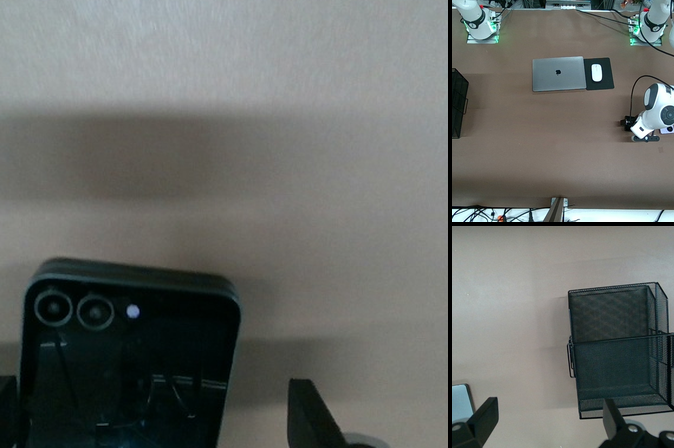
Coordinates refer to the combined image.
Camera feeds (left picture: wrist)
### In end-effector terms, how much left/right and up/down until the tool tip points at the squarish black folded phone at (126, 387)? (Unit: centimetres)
0.8 left, 0.6 up

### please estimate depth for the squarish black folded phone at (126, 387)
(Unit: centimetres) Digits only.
15.1

